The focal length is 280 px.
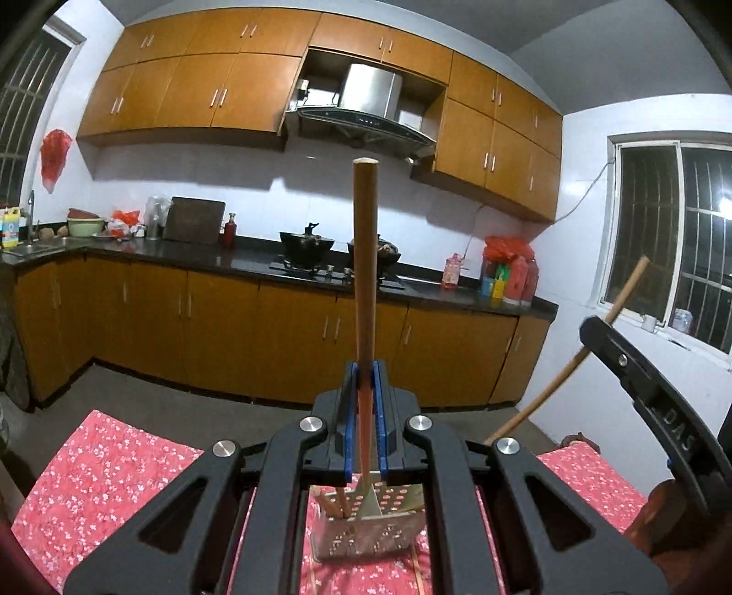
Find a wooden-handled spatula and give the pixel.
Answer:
(364, 256)

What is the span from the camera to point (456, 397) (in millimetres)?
1697

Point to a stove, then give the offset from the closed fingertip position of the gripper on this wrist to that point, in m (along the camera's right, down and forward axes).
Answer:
[340, 275], offset (-0.130, -0.149, 1.355)

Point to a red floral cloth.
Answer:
(115, 461)

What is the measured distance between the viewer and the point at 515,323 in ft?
5.414

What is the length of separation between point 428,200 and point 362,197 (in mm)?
2007

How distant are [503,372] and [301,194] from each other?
5.952ft

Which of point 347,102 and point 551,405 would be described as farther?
point 551,405

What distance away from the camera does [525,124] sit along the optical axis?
152.9 cm

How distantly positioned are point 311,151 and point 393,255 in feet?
2.938

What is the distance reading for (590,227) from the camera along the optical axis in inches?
56.86

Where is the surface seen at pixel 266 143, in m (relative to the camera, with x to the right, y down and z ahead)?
(-0.602, -0.938, 1.465)

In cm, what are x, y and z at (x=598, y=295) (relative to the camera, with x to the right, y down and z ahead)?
(155.6, -1.0, 141.0)

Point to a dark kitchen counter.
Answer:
(255,263)

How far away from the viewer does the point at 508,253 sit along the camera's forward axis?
74.10 inches

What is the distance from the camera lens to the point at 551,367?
165.7 centimetres

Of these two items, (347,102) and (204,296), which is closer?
(204,296)

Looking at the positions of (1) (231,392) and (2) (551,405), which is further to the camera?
(2) (551,405)

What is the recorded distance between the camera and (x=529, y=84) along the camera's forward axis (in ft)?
4.738

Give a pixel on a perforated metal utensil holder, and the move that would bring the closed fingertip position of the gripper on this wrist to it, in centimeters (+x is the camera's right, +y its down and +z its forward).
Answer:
(390,534), offset (2.9, 23.9, 10.9)

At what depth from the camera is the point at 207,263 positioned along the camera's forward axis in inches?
47.13

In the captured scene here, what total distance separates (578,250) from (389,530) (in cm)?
206.6
